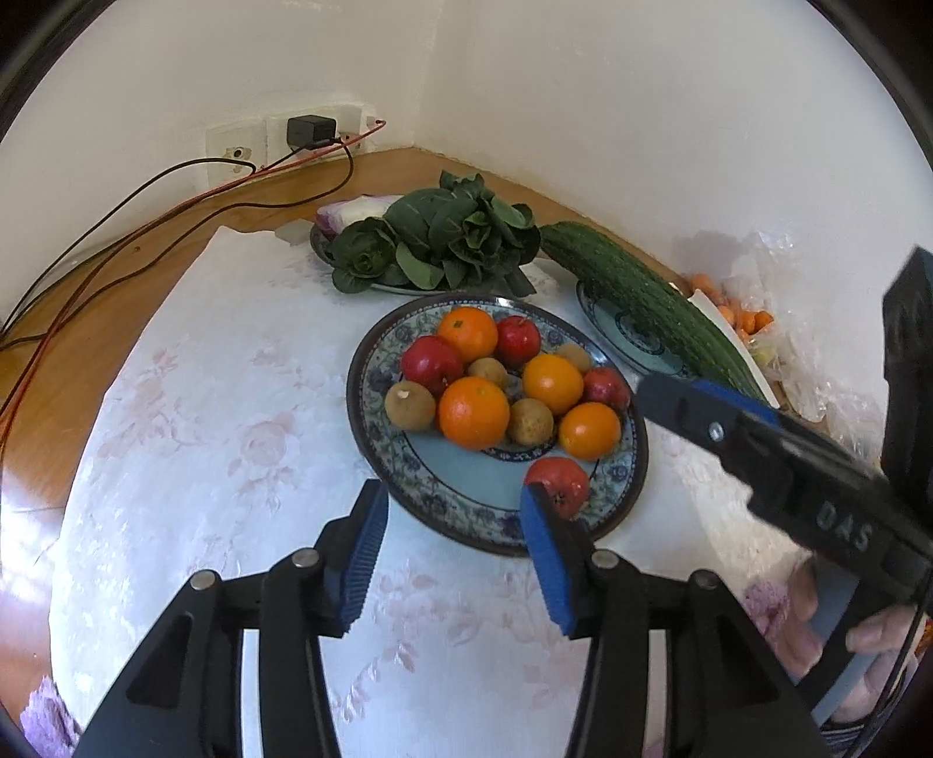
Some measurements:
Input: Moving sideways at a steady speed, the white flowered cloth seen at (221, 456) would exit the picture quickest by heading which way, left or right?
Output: Left
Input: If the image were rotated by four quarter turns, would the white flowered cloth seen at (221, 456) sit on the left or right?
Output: Left
